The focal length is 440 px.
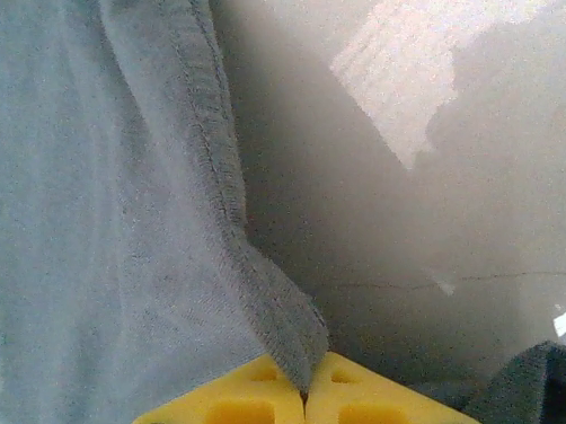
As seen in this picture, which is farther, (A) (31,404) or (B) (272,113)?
(A) (31,404)

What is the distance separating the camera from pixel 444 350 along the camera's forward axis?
0.12 metres

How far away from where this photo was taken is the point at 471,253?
0.11 metres

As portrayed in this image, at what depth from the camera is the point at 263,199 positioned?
5.35 inches

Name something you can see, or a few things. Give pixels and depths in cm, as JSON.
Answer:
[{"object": "t-shirt", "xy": [67, 174], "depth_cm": 16.8}]

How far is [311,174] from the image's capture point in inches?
5.00

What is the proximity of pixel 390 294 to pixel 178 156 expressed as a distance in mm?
70

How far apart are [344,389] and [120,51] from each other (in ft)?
0.34

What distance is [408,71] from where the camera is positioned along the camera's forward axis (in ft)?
0.36

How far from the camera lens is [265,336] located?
3.22 inches

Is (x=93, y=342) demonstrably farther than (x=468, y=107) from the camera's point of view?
Yes

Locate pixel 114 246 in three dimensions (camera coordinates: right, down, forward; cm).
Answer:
(-6.0, 1.2, 16.0)

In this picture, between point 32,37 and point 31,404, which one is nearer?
point 32,37

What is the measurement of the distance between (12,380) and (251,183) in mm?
161

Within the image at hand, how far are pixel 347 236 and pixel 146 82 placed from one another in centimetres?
6.8

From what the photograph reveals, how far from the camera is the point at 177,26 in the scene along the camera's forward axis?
0.381 feet

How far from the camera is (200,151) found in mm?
101

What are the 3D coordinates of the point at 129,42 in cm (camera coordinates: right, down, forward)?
(-4.1, -4.5, 12.0)
